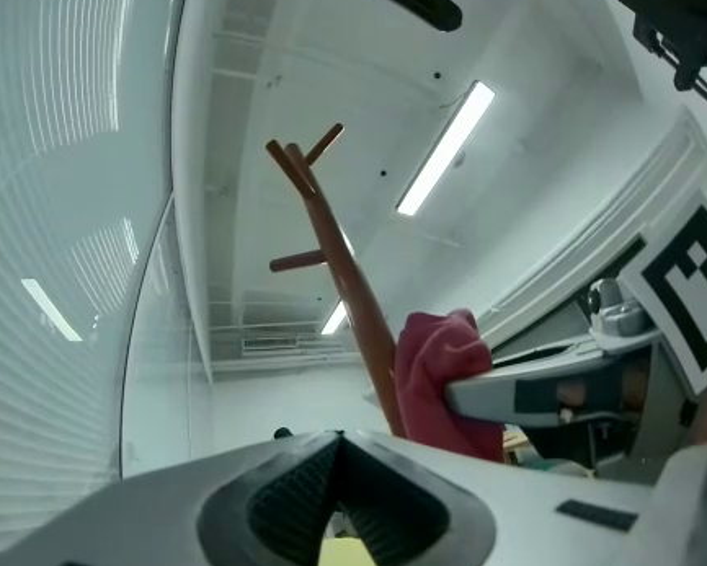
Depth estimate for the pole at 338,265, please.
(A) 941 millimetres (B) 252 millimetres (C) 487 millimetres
(B) 252 millimetres
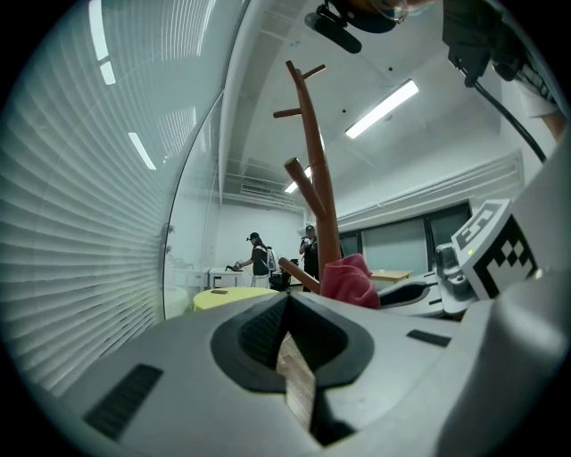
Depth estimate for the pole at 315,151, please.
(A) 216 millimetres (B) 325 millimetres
(A) 216 millimetres
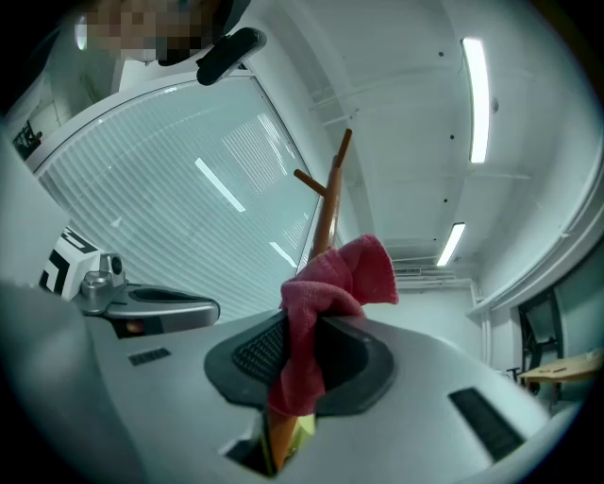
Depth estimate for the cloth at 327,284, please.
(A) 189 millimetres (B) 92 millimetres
(B) 92 millimetres
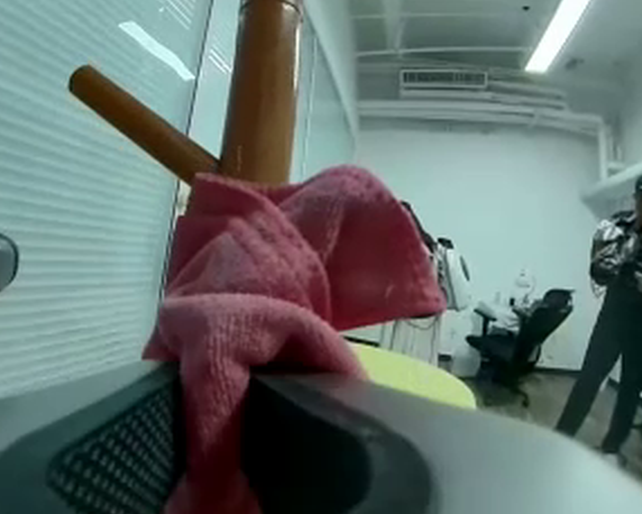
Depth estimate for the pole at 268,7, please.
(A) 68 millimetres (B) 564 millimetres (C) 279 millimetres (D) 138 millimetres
(D) 138 millimetres
